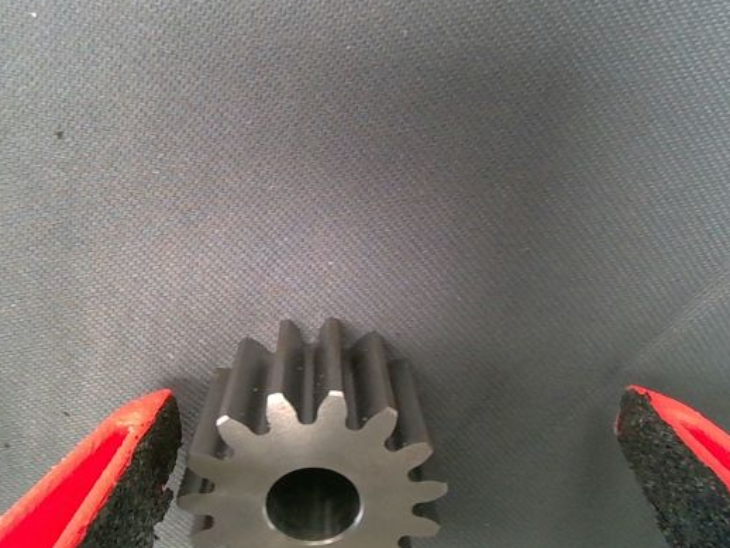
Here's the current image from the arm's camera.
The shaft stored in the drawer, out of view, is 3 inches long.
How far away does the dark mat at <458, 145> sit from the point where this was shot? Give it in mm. Close to 91 millimetres.
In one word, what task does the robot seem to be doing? Picking
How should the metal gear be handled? Grip firmly, avoid damaging the teeth
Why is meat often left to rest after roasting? So it keeps its juices
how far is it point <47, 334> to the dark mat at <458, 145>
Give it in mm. Roughly 80 millimetres.
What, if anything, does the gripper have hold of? The gripper is open and doesn't appear to be holding anything.
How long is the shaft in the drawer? The shaft in the drawer is 3 inches long.
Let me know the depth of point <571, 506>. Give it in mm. Point <571, 506> sits about 118 millimetres away.
